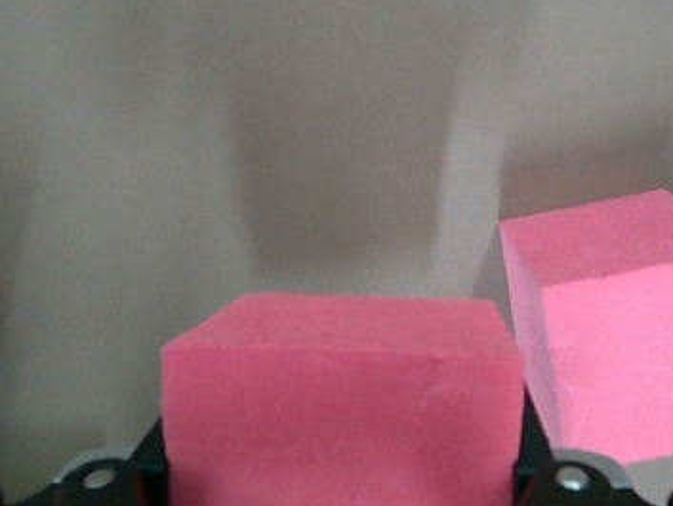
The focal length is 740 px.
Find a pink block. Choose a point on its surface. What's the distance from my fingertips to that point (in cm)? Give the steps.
Where the fingertips would meet: at (356, 435), depth ≈ 16.4 cm
Pink block: at (632, 289), depth ≈ 19.8 cm
Forward = object depth − fingertip depth = 19.8 − 16.4 = 3.4 cm
Right of the fingertips ≈ 7.2 cm
Down from the fingertips ≈ -2.6 cm
Distance = √(forward² + right² + down²) = √(3.4² + 7.2² + (-2.6)²) = 8.4 cm
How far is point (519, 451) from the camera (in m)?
0.124
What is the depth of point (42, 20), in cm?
23.2
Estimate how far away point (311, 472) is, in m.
0.118
